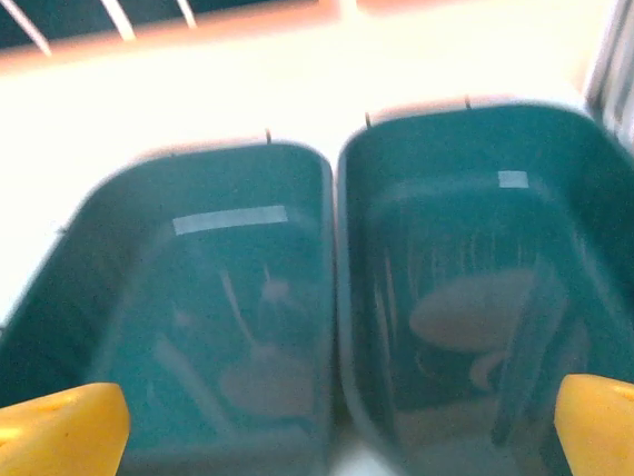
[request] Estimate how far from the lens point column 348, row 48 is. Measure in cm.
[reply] From the viewpoint of this photo, point column 348, row 48 is 39.3 cm away.
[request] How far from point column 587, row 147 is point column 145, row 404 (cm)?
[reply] Point column 145, row 404 and point column 587, row 147 are 30.5 cm apart.
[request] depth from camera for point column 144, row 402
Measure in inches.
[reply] The z-distance from the camera to point column 144, row 402 is 9.6 in.
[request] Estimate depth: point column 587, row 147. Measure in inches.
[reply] The camera is separated from point column 587, row 147 by 10.6 in.
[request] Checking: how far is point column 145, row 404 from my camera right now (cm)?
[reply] Point column 145, row 404 is at a depth of 24.4 cm.
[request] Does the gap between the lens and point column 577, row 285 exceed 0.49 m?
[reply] no
